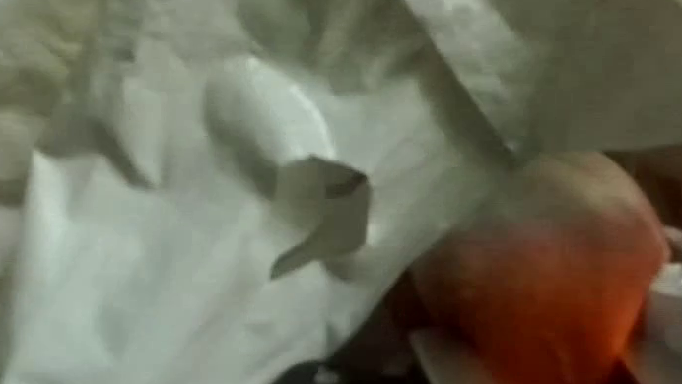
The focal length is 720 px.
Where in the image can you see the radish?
[549,263]

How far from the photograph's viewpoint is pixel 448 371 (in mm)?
114

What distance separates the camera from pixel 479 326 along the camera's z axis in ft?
0.395

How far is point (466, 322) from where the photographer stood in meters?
0.122

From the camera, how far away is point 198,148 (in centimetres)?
13.3

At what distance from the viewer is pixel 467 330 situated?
12.2cm

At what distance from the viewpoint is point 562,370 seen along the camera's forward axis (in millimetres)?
116

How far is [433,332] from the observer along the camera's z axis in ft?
0.409
